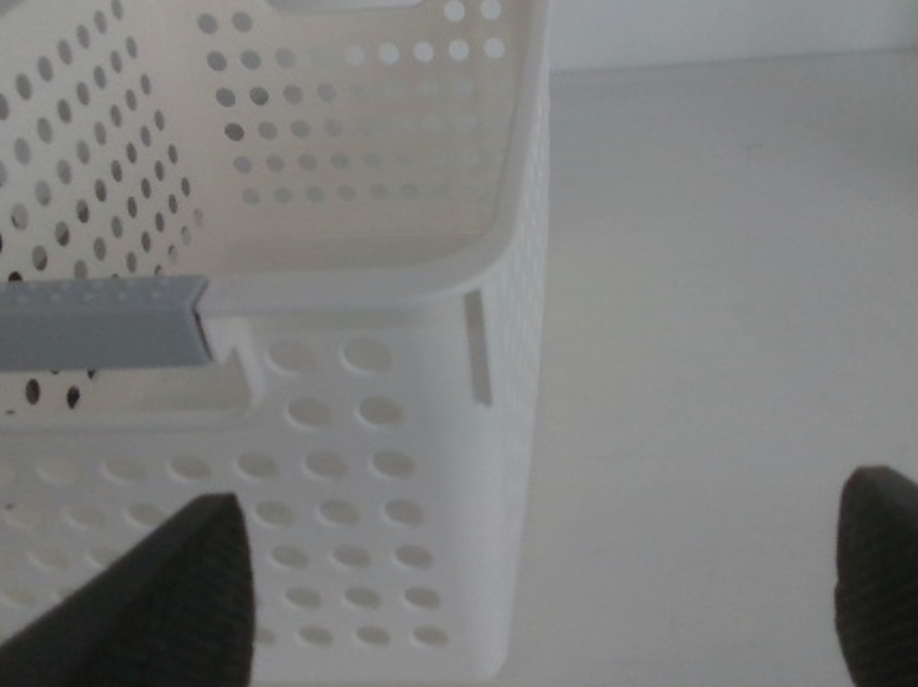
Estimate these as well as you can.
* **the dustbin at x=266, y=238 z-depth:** 453 mm
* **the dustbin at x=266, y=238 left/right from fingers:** left by 122 mm
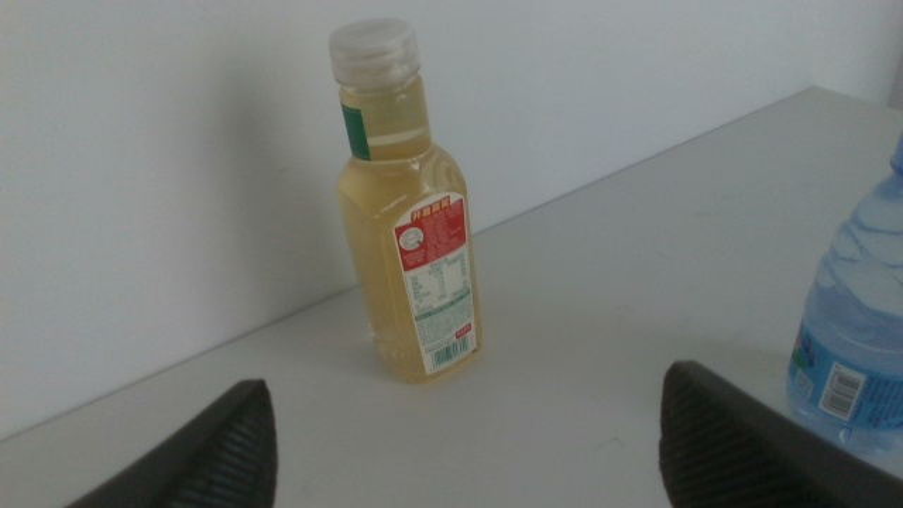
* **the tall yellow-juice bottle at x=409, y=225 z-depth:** 317 mm
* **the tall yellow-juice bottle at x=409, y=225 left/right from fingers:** left by 24 mm
